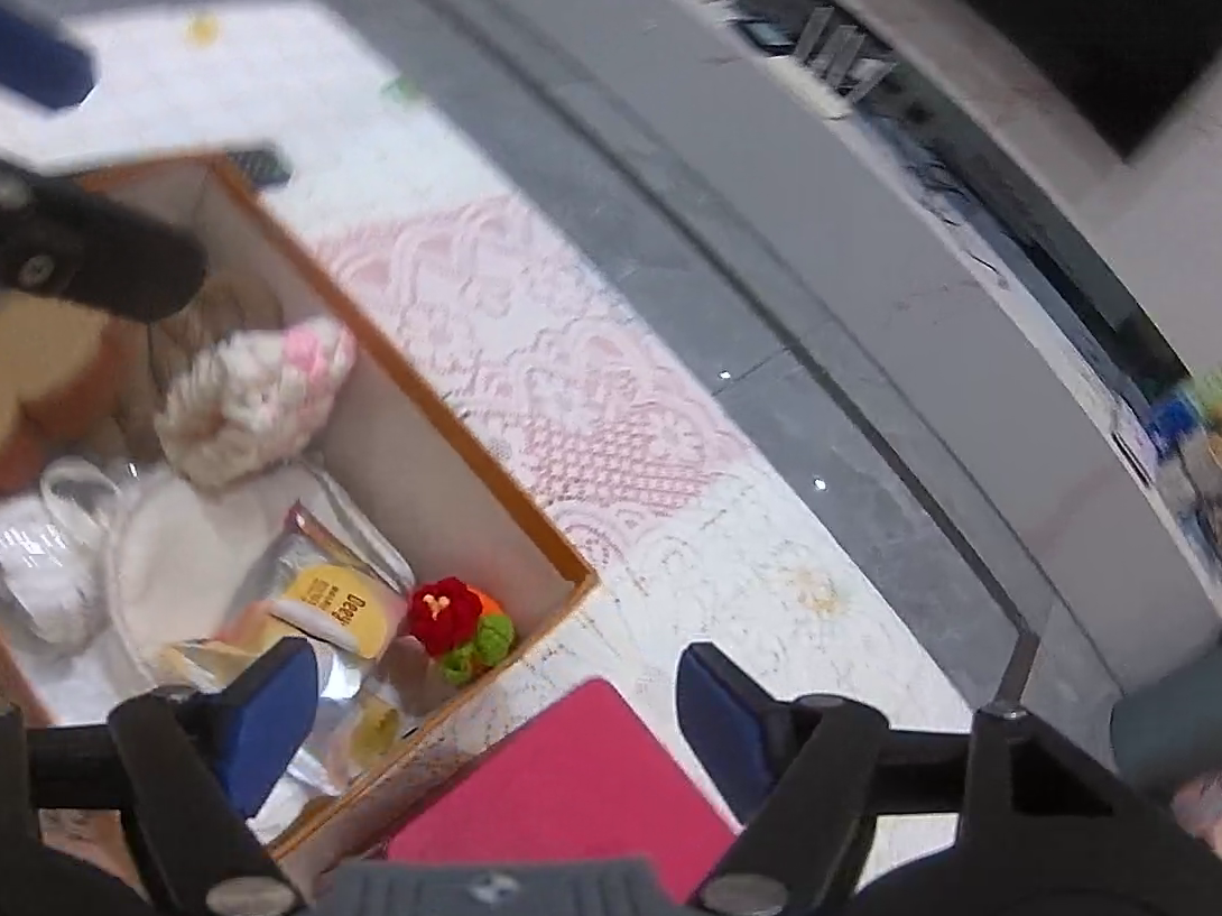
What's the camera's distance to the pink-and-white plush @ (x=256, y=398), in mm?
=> In camera coordinates, the pink-and-white plush @ (x=256, y=398) has a depth of 336 millimetres.
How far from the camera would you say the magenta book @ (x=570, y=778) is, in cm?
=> The distance from the camera to the magenta book @ (x=570, y=778) is 30.1 centimetres.
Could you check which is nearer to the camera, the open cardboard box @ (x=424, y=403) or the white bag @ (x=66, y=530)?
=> The nearer to the camera, of the open cardboard box @ (x=424, y=403) and the white bag @ (x=66, y=530), is the white bag.
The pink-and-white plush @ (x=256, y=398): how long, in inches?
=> Based on the photo, the length of the pink-and-white plush @ (x=256, y=398) is estimated at 3.9 inches.
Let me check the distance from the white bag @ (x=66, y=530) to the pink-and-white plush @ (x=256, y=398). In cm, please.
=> Measured point to point, the white bag @ (x=66, y=530) and the pink-and-white plush @ (x=256, y=398) are 10.4 centimetres apart.
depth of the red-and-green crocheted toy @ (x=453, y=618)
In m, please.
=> From where the picture was taken, the red-and-green crocheted toy @ (x=453, y=618) is about 0.381 metres away.
